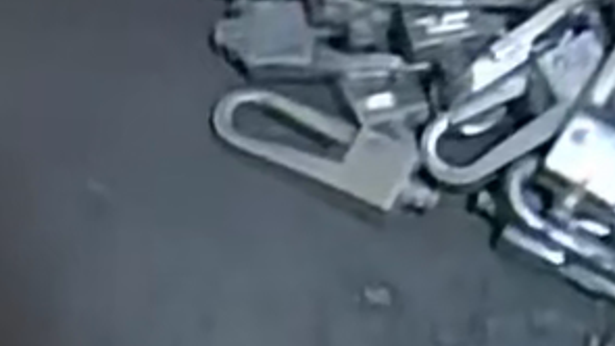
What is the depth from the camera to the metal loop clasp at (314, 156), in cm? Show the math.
Opposite edges: (210, 117), (417, 188)
Actual size across the line of sight ≈ 4.1 cm
Size in the image = √((417 - 210)² + (188 - 117)²) = 219 px
Focal length ≈ 1430 px
Depth = focal length · actual size / size in the image = 1430 · 4.1 / 219 = 26.8 cm
